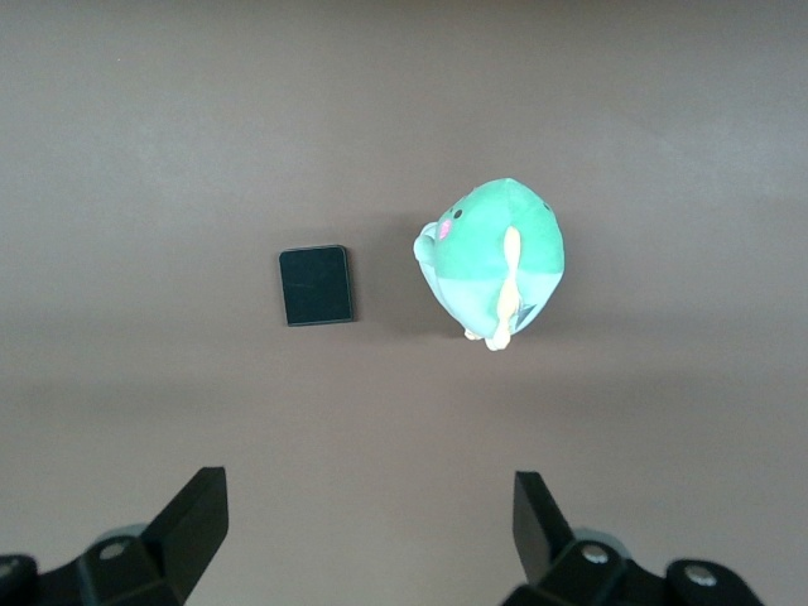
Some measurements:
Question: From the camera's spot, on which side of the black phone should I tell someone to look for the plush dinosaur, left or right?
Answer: right

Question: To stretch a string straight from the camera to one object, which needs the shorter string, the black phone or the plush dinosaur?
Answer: the plush dinosaur

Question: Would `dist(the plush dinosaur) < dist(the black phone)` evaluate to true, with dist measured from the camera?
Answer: yes

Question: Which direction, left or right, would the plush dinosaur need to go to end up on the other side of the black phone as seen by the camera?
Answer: left

